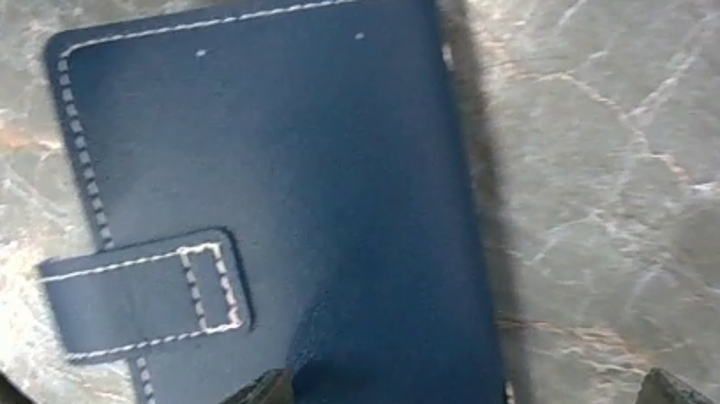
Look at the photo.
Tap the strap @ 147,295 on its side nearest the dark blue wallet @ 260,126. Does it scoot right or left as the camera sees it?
left
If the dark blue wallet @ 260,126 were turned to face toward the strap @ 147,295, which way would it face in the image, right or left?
left
